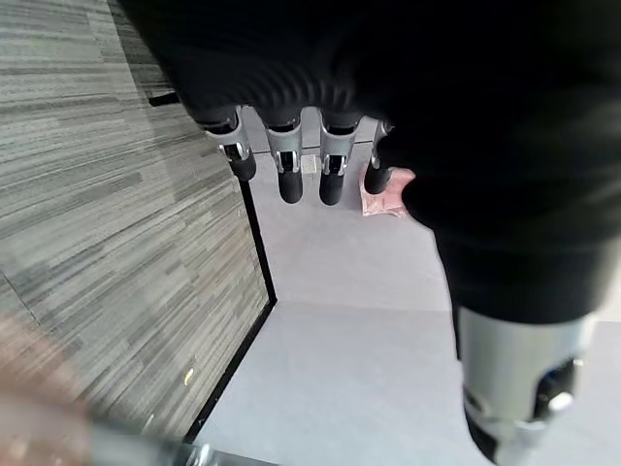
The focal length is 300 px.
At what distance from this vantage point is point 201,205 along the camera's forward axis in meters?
1.091

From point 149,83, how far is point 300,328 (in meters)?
1.047

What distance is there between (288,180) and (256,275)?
1366 millimetres

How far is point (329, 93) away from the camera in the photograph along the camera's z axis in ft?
0.220

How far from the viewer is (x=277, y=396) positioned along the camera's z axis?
109.9 cm

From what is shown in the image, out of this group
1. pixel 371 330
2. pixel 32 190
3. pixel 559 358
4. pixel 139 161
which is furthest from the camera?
pixel 371 330

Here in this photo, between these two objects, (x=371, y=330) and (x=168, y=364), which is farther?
(x=371, y=330)

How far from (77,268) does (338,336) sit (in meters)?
0.952

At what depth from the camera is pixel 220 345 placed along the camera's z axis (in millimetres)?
1219

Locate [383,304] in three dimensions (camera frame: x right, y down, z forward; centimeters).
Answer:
(33.7, 27.1, 154.5)

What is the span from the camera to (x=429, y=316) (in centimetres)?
138.2

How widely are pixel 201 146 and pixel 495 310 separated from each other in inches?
46.50

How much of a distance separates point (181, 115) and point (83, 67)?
308mm

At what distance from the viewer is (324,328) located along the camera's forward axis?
1359 millimetres

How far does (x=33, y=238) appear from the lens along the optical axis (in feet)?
2.001

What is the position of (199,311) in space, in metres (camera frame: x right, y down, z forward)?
(-0.422, 0.214, 1.089)

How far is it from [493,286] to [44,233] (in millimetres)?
824

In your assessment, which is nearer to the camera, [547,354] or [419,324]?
[547,354]

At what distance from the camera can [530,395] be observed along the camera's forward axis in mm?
66

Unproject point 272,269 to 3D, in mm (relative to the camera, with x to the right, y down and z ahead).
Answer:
(-243, 98, 1630)

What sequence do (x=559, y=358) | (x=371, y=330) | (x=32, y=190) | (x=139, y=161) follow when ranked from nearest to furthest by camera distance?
1. (x=559, y=358)
2. (x=32, y=190)
3. (x=139, y=161)
4. (x=371, y=330)

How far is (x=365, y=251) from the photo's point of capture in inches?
55.81

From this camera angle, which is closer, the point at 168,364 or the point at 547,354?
the point at 547,354
